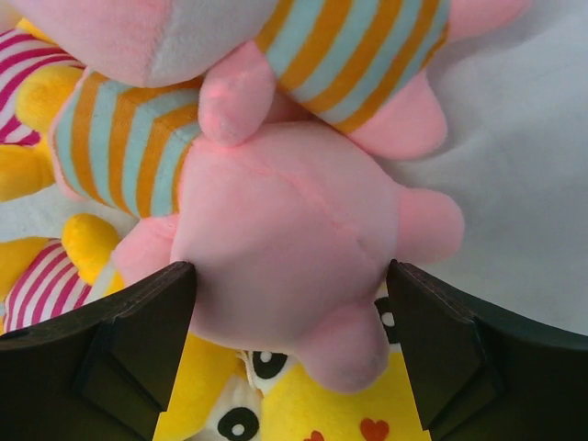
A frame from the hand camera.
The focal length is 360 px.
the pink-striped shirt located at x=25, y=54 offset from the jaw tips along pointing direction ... 113 millimeters
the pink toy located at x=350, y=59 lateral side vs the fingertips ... right
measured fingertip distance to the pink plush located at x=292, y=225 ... 26 millimeters
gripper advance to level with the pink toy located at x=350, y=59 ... 39 millimeters
